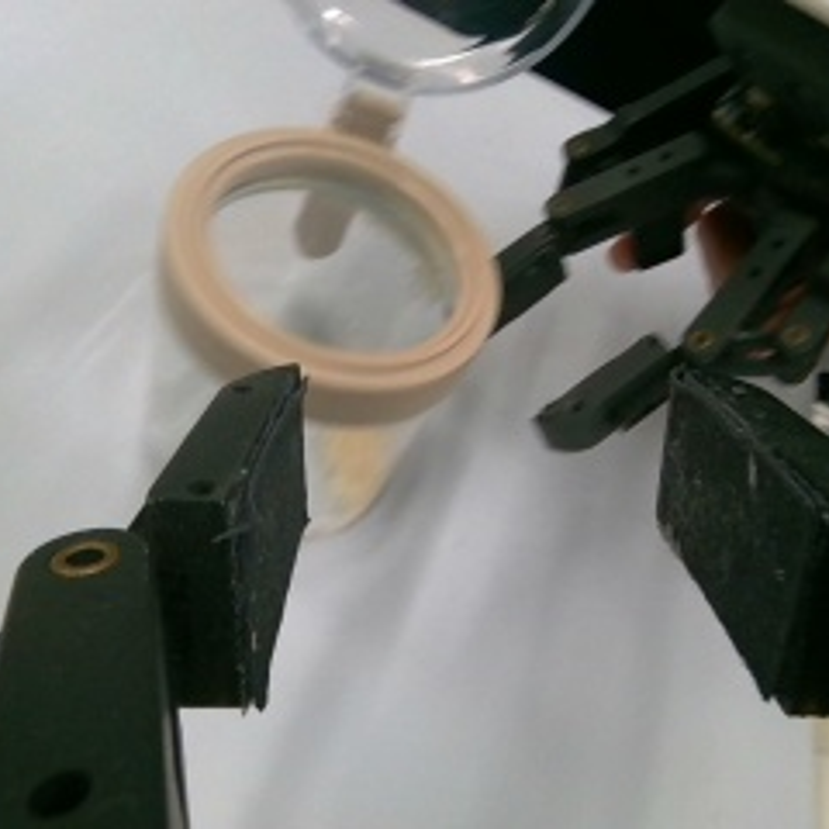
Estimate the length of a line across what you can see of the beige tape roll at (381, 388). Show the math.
Actual span ~ 7.5 cm
Edge pixels: (171, 204), (480, 341)
Span in the image = sqrt((480 - 171)**2 + (341 - 204)**2) = 338 px
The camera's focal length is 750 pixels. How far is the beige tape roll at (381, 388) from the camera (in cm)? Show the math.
Distance = focal length * actual span / span in the image = 750 * 7.5 / 338 = 16.6 cm
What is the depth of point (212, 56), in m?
0.335
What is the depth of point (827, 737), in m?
0.261
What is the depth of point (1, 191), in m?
0.262
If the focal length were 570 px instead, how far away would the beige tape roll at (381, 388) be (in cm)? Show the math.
Distance = focal length * actual span / span in the image = 570 * 7.5 / 338 = 12.6 cm
